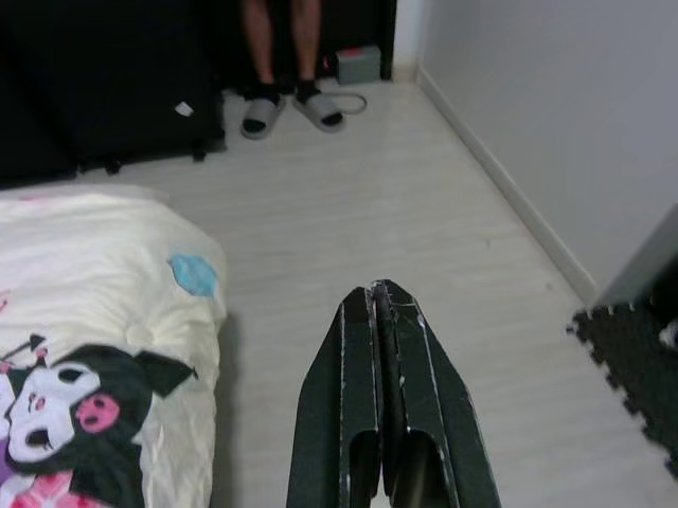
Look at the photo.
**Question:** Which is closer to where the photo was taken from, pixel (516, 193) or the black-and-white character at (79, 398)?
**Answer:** The black-and-white character at (79, 398) is closer to the camera.

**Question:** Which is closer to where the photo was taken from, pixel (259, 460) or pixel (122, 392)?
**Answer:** Pixel (122, 392) is closer to the camera.

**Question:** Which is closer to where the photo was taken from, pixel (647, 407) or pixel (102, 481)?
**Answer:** Pixel (102, 481) is closer to the camera.

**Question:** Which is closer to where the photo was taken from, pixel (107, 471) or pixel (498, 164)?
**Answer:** Pixel (107, 471) is closer to the camera.

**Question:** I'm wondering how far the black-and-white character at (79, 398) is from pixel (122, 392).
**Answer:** The distance is about 38 mm.

